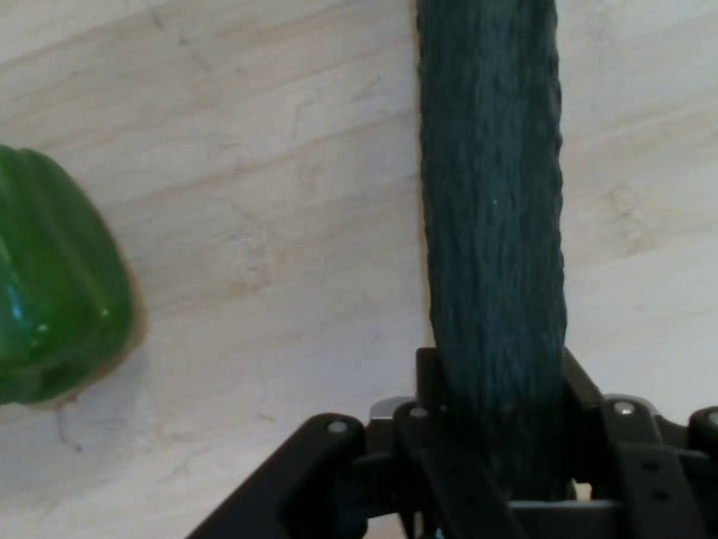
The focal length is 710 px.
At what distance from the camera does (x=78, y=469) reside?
27.6 cm

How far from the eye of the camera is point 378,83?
0.264 m

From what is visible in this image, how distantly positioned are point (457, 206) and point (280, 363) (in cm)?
13.5

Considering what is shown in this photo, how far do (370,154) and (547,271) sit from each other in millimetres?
128

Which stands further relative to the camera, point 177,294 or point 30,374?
point 177,294

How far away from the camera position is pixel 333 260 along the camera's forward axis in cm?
26.2

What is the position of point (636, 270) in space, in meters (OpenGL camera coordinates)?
(0.093, 0.000, -0.242)

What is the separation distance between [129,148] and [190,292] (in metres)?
0.062

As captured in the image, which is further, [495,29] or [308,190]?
[308,190]

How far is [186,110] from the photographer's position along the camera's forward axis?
0.277 metres

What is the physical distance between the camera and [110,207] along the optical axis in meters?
0.281

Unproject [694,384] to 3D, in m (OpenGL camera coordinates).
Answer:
(0.109, -0.038, -0.236)

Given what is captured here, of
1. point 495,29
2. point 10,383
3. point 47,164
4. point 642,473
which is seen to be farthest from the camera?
point 47,164

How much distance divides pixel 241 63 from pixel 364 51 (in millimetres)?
48

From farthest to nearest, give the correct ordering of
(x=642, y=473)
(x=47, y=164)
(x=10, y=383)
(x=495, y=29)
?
1. (x=47, y=164)
2. (x=10, y=383)
3. (x=495, y=29)
4. (x=642, y=473)

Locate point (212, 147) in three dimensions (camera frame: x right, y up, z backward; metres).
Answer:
(-0.056, 0.047, -0.274)

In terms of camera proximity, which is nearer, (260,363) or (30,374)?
(30,374)

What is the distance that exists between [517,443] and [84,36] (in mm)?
239

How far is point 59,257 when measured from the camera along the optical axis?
23.6 centimetres

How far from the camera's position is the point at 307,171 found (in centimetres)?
26.6

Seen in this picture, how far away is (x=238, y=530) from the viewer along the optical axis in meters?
0.103

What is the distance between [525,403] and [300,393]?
0.127m

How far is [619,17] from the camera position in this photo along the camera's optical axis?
249mm
